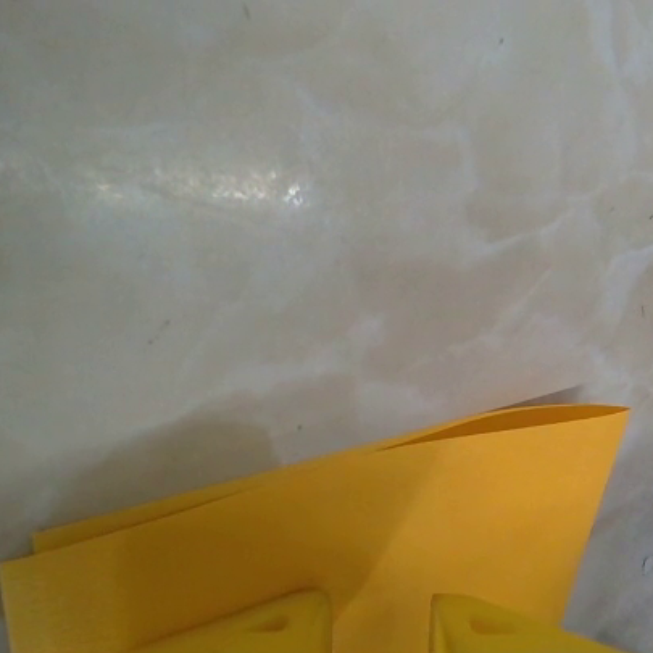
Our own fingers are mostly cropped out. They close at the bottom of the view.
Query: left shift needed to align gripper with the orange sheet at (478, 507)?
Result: nope
